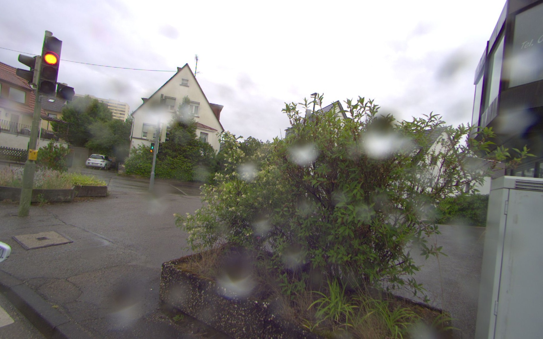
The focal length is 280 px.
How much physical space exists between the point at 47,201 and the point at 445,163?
8.09 m

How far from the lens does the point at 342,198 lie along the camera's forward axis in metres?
2.20

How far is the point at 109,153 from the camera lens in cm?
2992

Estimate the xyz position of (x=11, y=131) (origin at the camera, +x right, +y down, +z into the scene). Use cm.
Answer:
(-2515, -419, 2687)

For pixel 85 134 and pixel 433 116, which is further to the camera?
pixel 85 134

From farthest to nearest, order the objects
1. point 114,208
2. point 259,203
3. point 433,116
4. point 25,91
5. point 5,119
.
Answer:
point 25,91, point 5,119, point 114,208, point 259,203, point 433,116

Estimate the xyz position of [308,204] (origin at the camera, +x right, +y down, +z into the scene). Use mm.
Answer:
(354, 258, 2752)

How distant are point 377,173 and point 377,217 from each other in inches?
15.7

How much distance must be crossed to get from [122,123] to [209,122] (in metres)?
9.64

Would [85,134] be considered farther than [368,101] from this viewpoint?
Yes

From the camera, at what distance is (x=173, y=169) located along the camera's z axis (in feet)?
79.5

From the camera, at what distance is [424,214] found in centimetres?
217

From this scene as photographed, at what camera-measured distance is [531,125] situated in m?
7.46

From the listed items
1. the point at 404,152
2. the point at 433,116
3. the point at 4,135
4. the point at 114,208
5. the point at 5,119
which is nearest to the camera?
the point at 404,152

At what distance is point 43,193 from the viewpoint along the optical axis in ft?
21.5

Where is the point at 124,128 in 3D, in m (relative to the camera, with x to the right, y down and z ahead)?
(-16.23, -5.16, 30.42)

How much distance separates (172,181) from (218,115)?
8.70 m

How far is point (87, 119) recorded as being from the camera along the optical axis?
1429 inches

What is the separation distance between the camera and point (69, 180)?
7406 mm

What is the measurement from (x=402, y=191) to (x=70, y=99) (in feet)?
20.9

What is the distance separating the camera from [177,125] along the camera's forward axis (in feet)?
79.4

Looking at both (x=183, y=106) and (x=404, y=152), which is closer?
(x=404, y=152)

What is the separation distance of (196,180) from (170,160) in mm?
2783
